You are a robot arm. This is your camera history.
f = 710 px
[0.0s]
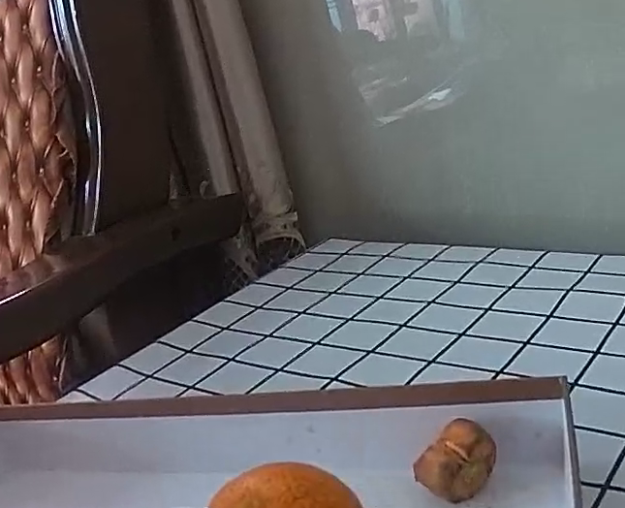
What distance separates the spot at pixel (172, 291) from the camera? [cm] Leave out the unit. 69.8
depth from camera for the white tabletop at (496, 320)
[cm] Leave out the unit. 47.4
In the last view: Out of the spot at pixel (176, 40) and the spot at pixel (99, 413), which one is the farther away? spot at pixel (176, 40)
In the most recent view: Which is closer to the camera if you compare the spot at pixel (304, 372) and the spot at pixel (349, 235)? spot at pixel (304, 372)
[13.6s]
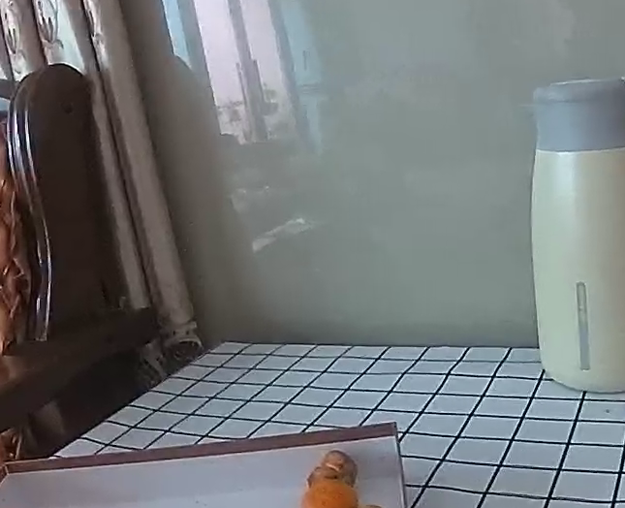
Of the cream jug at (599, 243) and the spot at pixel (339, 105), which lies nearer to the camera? cream jug at (599, 243)
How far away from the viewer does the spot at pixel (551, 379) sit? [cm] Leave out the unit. 64.6
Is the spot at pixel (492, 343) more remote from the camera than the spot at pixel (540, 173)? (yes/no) Yes.
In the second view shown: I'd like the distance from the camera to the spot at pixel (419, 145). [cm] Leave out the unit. 78.1
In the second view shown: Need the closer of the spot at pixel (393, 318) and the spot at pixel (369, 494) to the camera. spot at pixel (369, 494)
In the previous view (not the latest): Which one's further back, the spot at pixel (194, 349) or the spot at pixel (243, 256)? spot at pixel (243, 256)
